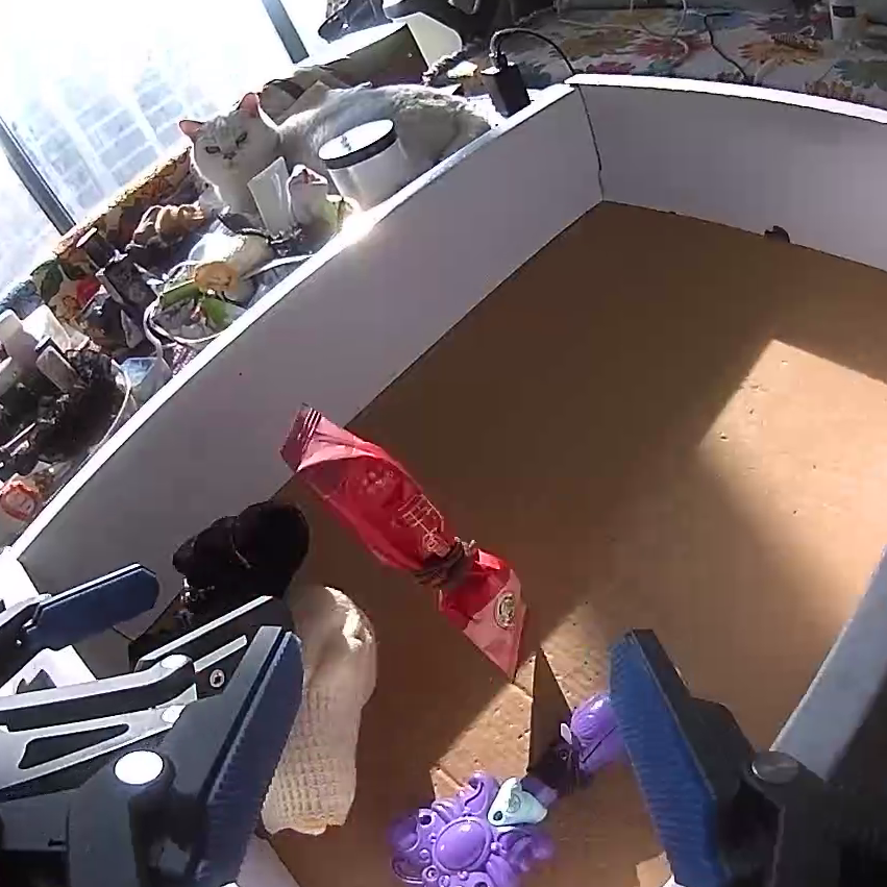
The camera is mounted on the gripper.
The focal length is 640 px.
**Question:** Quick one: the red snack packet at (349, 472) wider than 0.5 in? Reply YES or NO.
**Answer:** YES

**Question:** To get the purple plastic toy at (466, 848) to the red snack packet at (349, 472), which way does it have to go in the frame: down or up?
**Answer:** up

